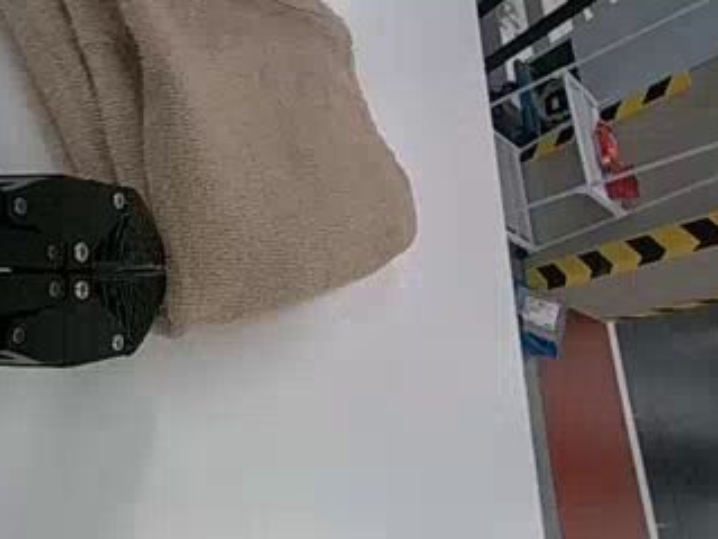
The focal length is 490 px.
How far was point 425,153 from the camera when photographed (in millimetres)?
435

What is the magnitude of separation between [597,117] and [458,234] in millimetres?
1915

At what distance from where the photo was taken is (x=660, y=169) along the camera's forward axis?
190.1cm

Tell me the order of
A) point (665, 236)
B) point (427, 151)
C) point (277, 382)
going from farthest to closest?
point (665, 236), point (427, 151), point (277, 382)

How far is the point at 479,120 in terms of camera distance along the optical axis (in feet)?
1.723

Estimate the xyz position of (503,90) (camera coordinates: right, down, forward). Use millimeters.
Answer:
(757, -940, 2601)

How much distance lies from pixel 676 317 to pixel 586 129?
8.644 feet

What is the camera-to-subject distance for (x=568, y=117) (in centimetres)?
234.1

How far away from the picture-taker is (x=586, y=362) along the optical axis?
2.469 metres

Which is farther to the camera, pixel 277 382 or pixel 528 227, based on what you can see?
pixel 528 227

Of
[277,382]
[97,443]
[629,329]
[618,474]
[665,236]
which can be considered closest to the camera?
[97,443]

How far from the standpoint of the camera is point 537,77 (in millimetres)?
2553

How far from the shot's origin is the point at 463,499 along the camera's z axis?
34.0 cm

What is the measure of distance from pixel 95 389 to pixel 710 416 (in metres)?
4.508

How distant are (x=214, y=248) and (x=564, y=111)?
8.224ft

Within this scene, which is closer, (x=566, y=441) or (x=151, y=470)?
(x=151, y=470)

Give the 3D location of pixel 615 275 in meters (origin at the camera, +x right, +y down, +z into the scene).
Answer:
(1.047, 0.023, 2.048)

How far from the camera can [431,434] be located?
337mm

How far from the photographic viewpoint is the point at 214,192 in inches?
8.59

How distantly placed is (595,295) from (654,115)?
2.629ft

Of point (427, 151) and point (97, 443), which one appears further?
point (427, 151)

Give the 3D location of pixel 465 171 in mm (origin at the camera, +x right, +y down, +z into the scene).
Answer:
(101, -94, 474)

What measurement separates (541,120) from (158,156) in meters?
2.547
